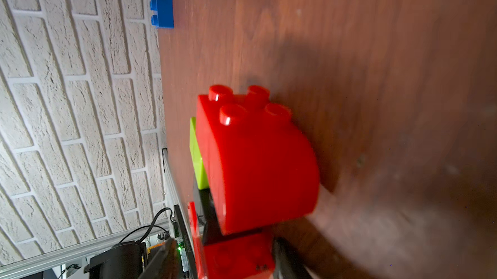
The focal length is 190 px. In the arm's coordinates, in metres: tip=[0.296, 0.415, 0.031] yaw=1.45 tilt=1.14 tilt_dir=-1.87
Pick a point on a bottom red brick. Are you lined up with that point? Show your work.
Bottom red brick: pixel (233, 262)
Where the gripper would land if lowered vertically: (262, 235)
Error right in the picture ≈ 0.012 m, ignoring height (the point only appears left of the landing spot because of the viewpoint)
Error up in the picture ≈ 0.006 m, ignoring height (the point only appears below the landing spot because of the viewpoint)
Picture right, in the arm's axes = (cos(yaw), sin(yaw)) = (cos(1.45), sin(1.45)) = (0.121, 0.993)
Picture up, in the arm's axes = (-sin(yaw), cos(yaw)) = (-0.993, 0.121)
Move = error right × picture right + error up × picture up = 0.012 × (0.121, 0.993) + 0.006 × (-0.993, 0.121) = (-0.005, 0.013) m
Target = tip + move = (0.296, 0.415) + (-0.005, 0.013) = (0.291, 0.428) m
Distance to move = √((-0.005)² + 0.013²) = 0.014 m
Lined up (within 0.02 m)? 0.014 < 0.02, so yes
